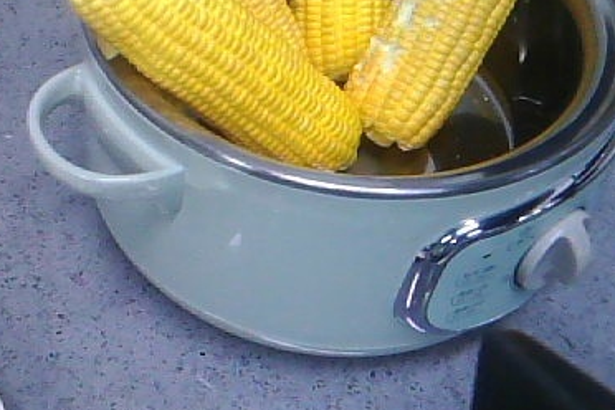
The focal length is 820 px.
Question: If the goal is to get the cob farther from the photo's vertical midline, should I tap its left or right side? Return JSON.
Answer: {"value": "right"}

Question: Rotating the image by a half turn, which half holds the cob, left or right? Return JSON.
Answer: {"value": "right"}

